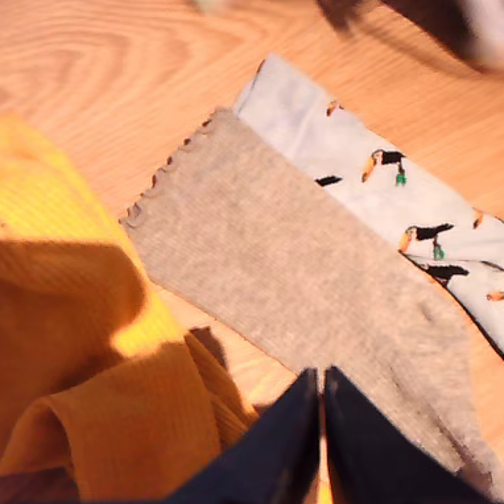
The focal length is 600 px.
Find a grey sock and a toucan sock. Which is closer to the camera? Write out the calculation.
Grey sock: pixel (292, 290), depth ~ 26.3 cm
Toucan sock: pixel (490, 276), depth ~ 30.9 cm
Compare the depths: 26.3 < 30.9
Closer to the camera: grey sock
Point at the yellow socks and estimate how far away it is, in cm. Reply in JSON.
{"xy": [42, 315], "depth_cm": 22.1}
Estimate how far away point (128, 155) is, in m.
0.28
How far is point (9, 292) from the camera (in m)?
0.22
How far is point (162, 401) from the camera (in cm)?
21.4
